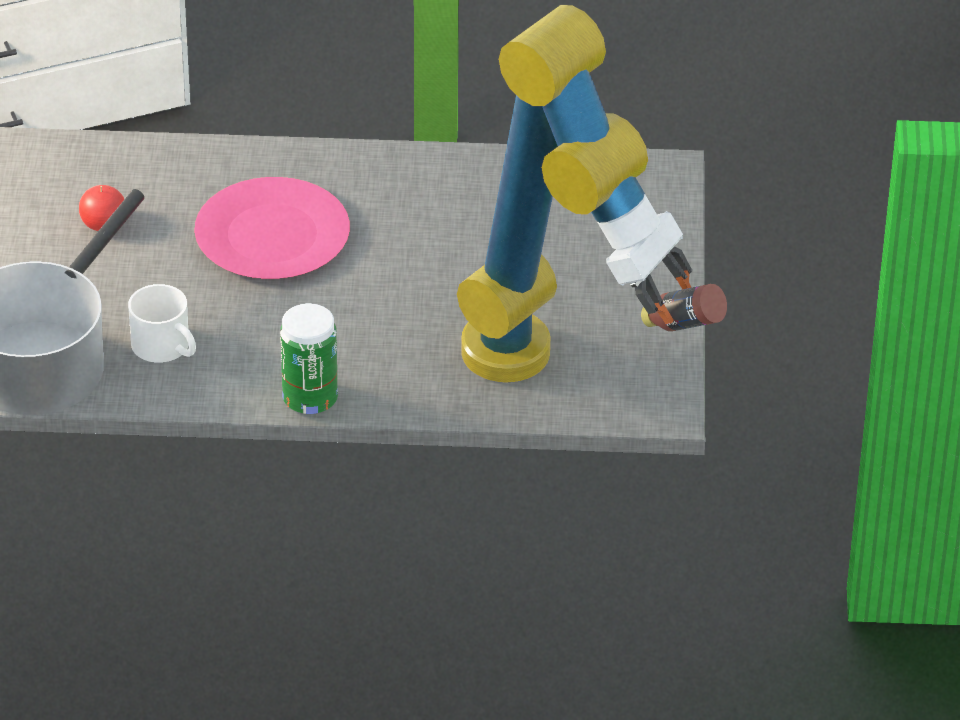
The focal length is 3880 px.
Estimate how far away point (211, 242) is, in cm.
572.1
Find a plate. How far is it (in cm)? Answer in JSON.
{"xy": [272, 227], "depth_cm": 576.0}
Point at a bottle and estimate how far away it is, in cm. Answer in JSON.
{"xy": [690, 308], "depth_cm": 519.3}
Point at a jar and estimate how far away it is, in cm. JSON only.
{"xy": [309, 359], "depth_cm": 539.4}
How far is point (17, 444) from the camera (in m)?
6.447
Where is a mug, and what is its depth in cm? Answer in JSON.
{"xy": [160, 324], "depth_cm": 549.9}
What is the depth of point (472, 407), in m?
5.487
